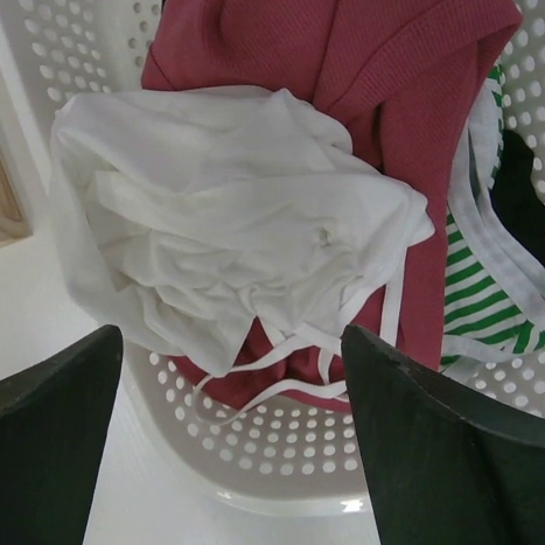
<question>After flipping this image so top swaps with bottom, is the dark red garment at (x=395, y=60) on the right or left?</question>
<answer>right</answer>
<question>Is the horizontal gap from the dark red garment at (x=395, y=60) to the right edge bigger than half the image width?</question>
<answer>no</answer>
